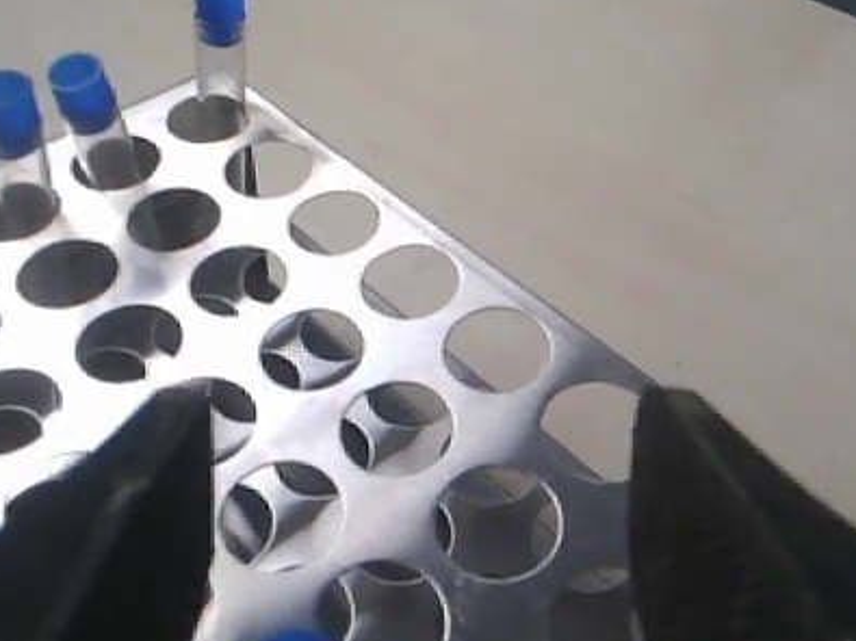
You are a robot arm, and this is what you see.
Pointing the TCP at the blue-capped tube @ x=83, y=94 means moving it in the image up.
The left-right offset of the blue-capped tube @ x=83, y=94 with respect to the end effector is 71 mm left.
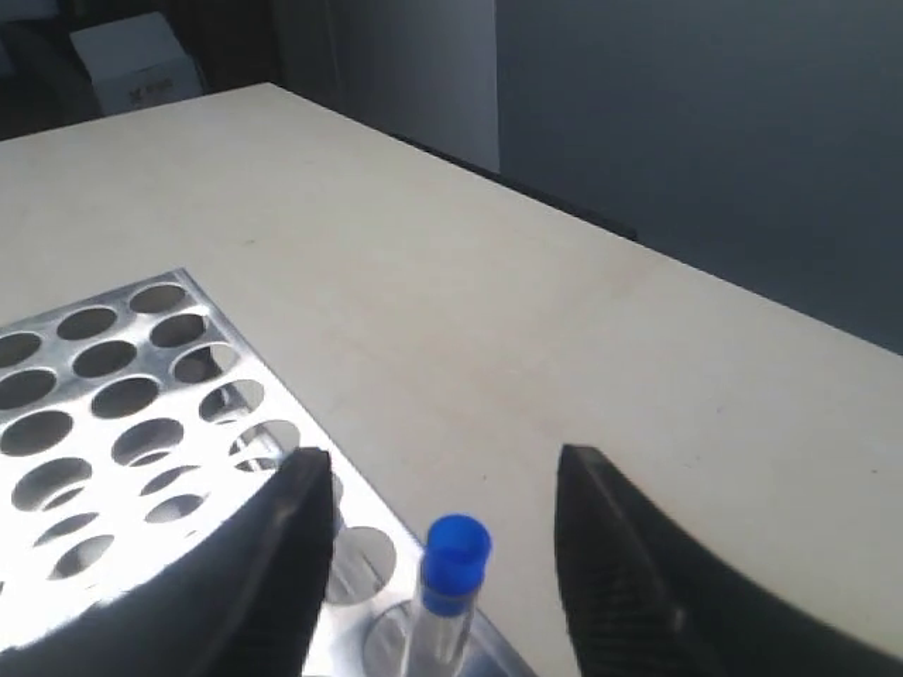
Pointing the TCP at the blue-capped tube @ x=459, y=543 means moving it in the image down.
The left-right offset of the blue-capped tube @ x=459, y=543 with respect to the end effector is 2 mm right.
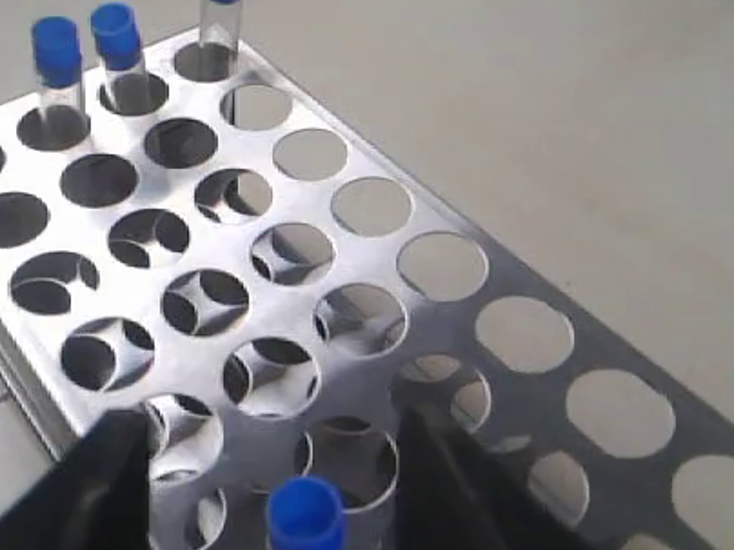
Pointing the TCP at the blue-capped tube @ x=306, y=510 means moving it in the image down.
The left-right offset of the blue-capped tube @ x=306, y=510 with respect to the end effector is 4 mm right.
